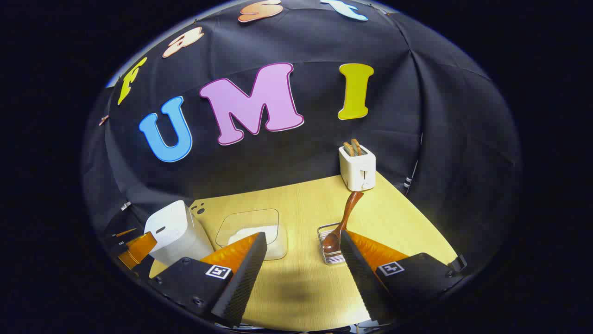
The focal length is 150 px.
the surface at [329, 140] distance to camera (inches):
25.1
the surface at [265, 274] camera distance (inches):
12.4
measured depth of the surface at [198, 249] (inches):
11.5
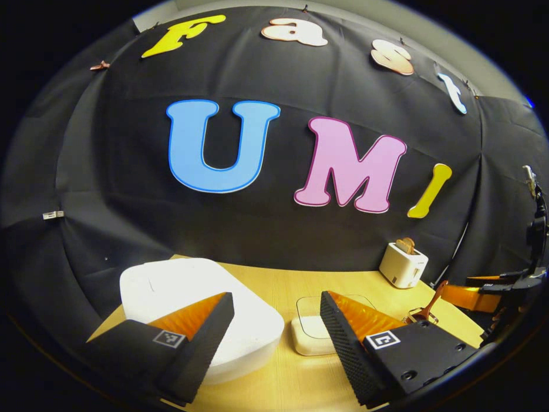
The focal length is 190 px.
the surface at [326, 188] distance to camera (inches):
21.7
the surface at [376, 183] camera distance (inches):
21.1
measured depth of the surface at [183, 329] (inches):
3.0
